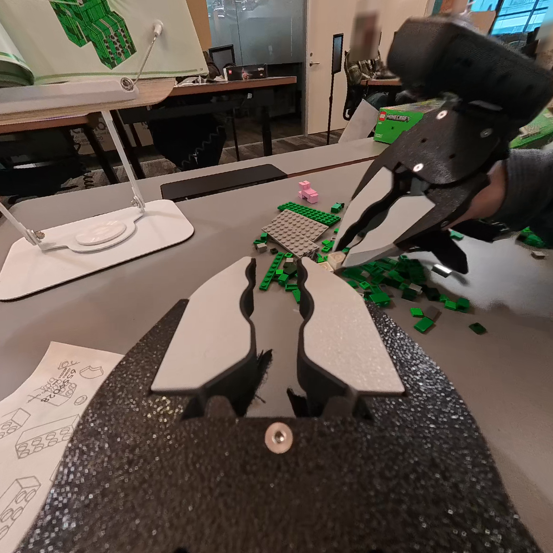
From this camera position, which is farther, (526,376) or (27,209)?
(27,209)

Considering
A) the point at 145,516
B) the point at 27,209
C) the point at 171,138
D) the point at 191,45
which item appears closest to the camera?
the point at 145,516

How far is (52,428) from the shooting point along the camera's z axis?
0.464 ft

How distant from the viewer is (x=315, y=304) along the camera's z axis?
9.2 centimetres

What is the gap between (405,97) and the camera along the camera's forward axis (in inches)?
83.07

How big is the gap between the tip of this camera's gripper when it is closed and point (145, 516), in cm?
11.8

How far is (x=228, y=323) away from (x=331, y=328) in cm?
3.6

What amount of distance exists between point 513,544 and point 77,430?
0.089 metres

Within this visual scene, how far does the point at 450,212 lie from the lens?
6.67 inches

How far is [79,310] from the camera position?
23.2 cm

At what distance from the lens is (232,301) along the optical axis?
0.093 m

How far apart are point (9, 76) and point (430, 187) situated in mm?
370

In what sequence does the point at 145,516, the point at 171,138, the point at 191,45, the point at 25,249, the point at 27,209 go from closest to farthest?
the point at 145,516, the point at 191,45, the point at 25,249, the point at 27,209, the point at 171,138

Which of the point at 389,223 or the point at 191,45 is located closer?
the point at 389,223

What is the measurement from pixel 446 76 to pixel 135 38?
0.323 m

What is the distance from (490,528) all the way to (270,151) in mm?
2232

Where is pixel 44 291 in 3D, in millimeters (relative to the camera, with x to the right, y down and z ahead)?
(-256, 16, 256)

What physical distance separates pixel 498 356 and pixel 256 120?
4.659 metres

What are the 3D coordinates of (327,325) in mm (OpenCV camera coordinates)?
(18, 18, 82)

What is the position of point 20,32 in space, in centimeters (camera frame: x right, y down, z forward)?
(-22.7, -21.6, 20.6)

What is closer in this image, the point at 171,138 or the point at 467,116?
the point at 467,116

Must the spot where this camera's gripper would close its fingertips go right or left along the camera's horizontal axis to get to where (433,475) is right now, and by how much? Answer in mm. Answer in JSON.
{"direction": "right", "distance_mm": 30}

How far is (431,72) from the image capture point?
0.118 meters

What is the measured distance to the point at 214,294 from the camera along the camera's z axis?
0.097 m

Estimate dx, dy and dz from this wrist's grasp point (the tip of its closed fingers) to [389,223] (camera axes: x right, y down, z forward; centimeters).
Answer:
(9.9, -3.7, 5.9)

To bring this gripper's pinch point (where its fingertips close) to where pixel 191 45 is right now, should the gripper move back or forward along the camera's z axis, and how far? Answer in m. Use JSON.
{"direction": "forward", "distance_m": 0.150}

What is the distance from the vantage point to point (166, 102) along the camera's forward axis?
4.425 ft
